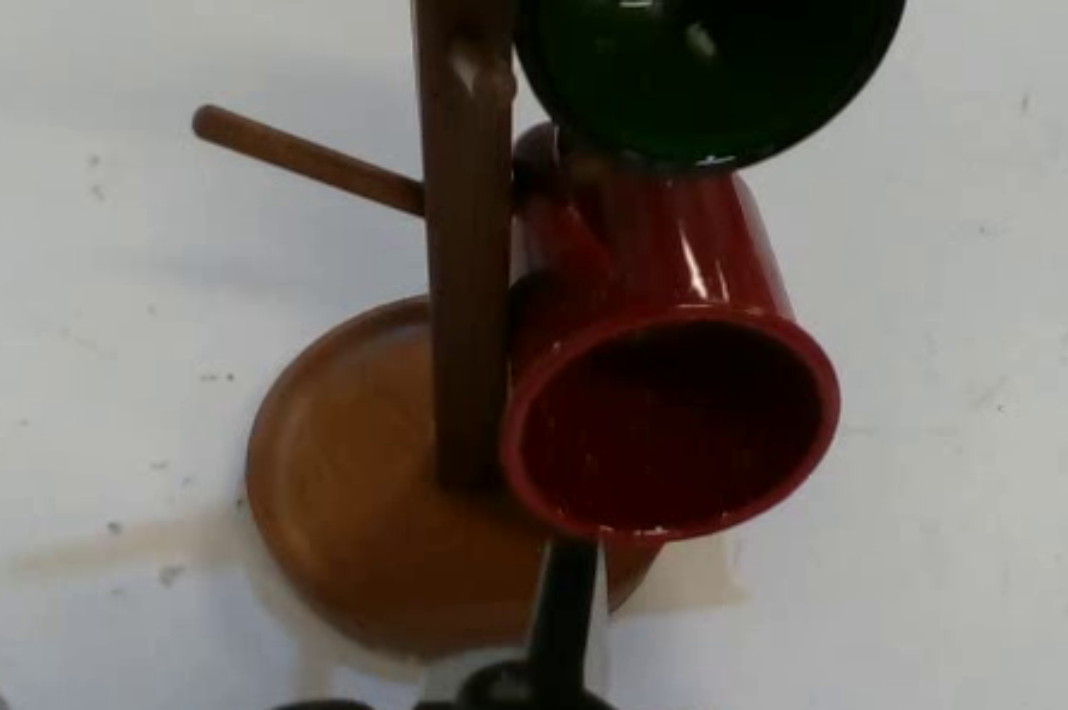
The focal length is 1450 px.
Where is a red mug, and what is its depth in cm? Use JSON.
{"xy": [673, 406], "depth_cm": 48.4}
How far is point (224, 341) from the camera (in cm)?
54.4
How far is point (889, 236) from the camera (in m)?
0.60
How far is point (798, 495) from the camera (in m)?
0.51
